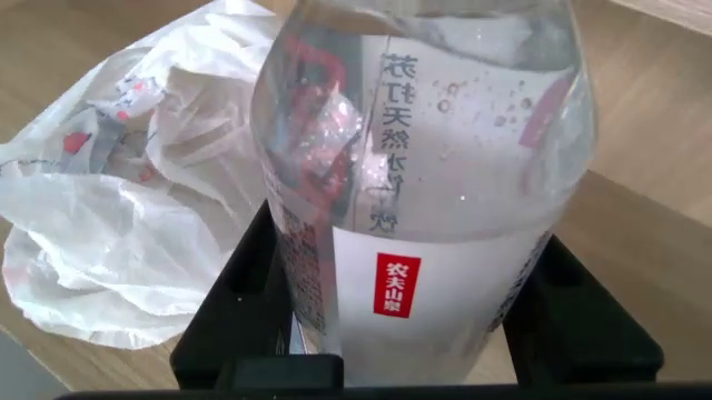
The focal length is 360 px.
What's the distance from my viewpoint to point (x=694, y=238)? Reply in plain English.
The camera sees point (x=694, y=238) at a depth of 0.443m.

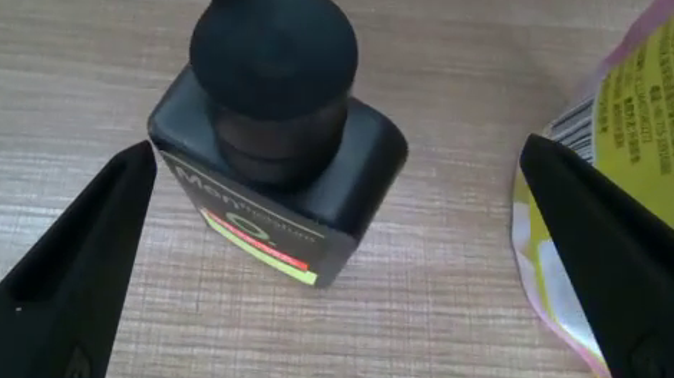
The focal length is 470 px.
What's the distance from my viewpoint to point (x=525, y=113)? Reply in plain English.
The camera sees point (x=525, y=113) at a depth of 0.252m.

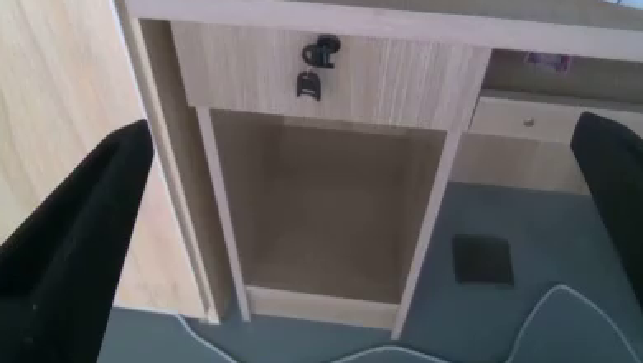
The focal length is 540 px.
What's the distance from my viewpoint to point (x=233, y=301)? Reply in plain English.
The camera sees point (x=233, y=301) at a depth of 1.007m.

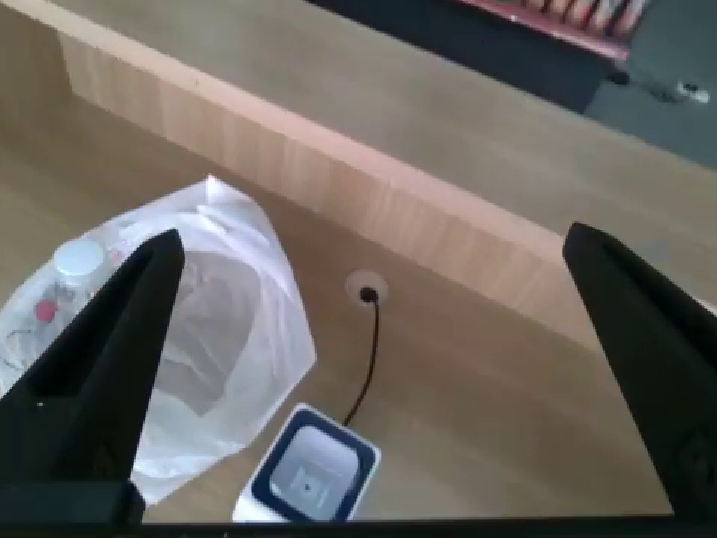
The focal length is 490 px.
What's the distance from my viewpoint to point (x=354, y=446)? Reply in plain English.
The camera sees point (x=354, y=446) at a depth of 0.469m.

